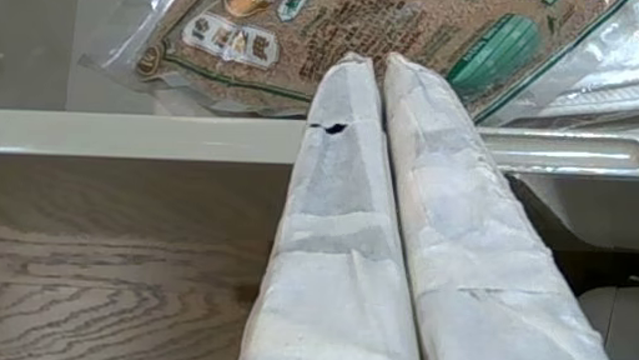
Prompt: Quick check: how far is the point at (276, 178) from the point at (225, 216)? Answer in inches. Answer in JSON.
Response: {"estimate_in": 3.3}

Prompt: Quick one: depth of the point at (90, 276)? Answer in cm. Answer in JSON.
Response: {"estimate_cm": 85.7}

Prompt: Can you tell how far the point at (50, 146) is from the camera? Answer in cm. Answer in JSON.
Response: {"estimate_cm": 30.2}

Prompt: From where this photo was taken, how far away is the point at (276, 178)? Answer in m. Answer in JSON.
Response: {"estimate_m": 0.323}

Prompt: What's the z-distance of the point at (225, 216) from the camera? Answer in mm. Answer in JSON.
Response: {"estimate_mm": 400}

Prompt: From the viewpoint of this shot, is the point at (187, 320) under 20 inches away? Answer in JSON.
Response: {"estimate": false}

